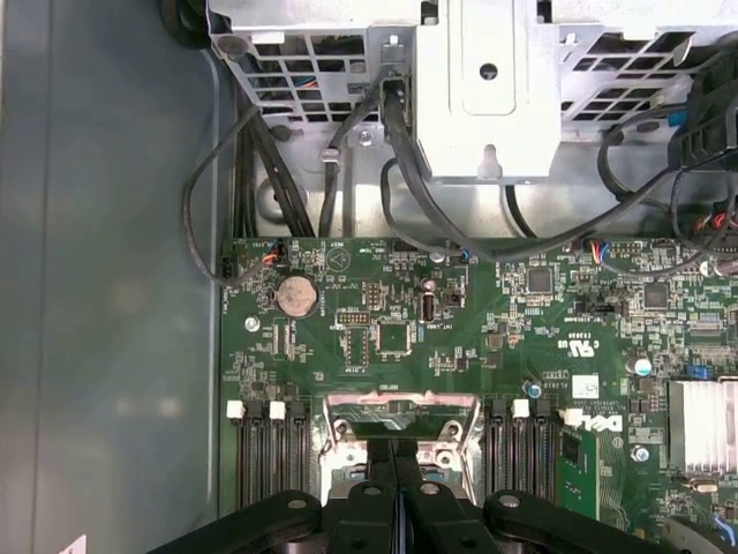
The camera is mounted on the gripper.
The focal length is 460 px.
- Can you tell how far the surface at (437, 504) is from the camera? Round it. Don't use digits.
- Eleven centimetres.
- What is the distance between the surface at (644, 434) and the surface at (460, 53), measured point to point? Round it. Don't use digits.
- Twenty centimetres.
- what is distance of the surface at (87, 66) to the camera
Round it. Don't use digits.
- Thirteen centimetres.
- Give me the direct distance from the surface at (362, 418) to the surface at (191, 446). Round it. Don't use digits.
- Eight centimetres.
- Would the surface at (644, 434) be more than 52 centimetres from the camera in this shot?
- No.
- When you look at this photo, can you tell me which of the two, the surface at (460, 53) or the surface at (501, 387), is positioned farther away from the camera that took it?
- The surface at (501, 387).
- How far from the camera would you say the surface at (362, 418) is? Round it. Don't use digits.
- Twenty-three centimetres.
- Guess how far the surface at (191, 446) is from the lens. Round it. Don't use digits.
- Twenty-one centimetres.
